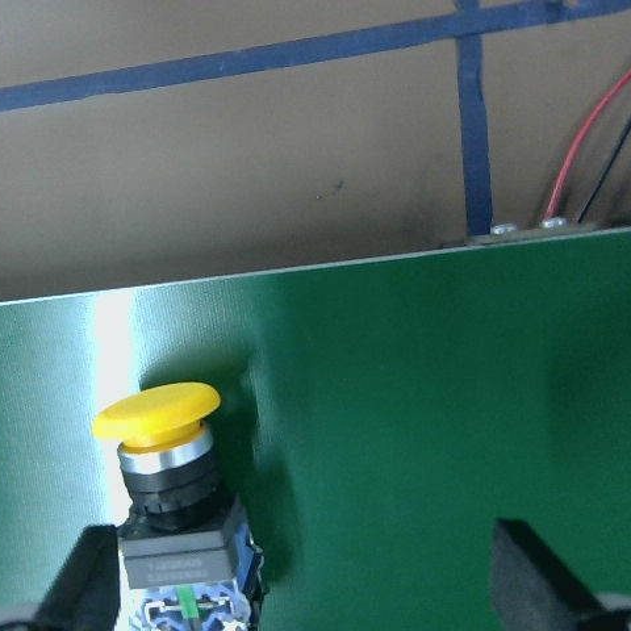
To reach the yellow button at pixel column 163, row 460, how far do I go left or right, up or down, forward or back? Measure in mm. A rough figure will do.
left 39; up 13; forward 20
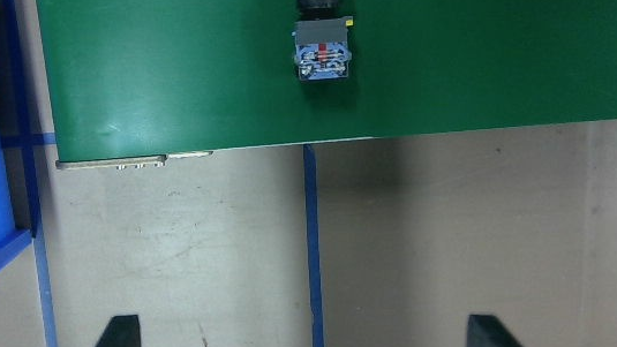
To reach the red button at pixel column 321, row 16, how far do I go left or right, up or down, forward or back? Measure in mm. A rough figure will do.
right 23; up 114; forward 224
